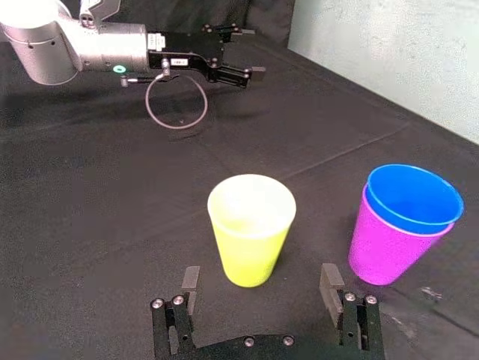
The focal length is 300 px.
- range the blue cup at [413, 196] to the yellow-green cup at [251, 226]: 13.8 centimeters
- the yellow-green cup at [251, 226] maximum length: 8.8 centimeters
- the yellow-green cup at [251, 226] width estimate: 5.8 centimeters
